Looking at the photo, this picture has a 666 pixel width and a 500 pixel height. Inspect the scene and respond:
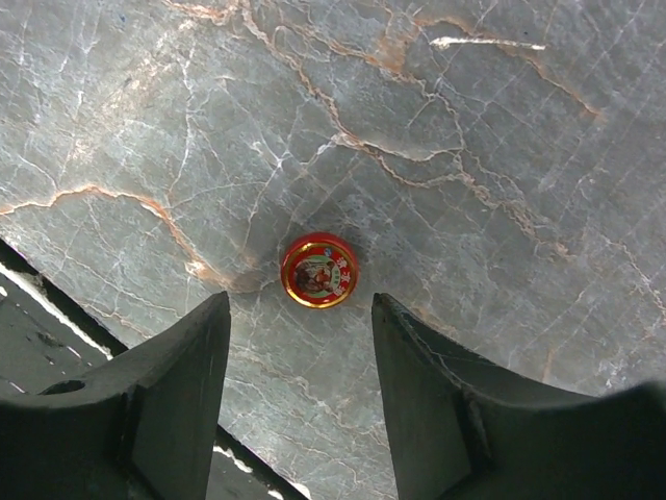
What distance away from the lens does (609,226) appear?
6.19 inches

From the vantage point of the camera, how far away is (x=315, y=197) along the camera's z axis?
0.15 metres

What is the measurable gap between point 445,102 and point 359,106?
0.03 m

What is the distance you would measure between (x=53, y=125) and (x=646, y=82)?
183mm

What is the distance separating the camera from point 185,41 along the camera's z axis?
0.13 meters

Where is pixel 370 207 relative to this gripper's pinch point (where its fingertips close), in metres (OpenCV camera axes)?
(0.023, -0.031, 0.001)

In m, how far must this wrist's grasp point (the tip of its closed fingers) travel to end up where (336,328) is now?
0.02

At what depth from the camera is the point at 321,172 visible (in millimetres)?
145

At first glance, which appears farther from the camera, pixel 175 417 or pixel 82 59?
pixel 82 59

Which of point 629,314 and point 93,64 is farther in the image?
point 629,314

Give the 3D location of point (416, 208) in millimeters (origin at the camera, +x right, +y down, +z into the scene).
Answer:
(27, -14, 151)

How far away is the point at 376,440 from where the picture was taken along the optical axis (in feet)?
0.60

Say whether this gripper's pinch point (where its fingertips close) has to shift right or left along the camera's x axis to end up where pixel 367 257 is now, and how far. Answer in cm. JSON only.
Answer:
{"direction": "right", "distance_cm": 2.3}

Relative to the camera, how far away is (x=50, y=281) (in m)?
0.15

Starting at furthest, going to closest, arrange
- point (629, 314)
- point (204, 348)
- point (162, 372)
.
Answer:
point (629, 314) > point (204, 348) > point (162, 372)

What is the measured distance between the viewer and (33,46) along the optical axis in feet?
0.42

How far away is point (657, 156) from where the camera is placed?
0.491 ft

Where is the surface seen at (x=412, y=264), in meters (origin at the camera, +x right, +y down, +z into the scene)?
(0.027, 0.005, 0.158)

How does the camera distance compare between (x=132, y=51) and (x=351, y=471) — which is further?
(x=351, y=471)

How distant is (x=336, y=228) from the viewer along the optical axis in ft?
0.50

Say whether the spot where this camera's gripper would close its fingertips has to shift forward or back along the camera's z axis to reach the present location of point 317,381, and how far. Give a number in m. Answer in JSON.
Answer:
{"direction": "forward", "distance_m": 0.024}

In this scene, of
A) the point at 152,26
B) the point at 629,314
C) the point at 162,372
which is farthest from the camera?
the point at 629,314

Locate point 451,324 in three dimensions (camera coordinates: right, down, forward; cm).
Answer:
(4.3, 2.7, 16.7)

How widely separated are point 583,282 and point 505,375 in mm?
100

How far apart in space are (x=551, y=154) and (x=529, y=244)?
0.03 meters

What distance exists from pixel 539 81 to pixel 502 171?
1.11 inches

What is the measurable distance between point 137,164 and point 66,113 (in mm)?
26
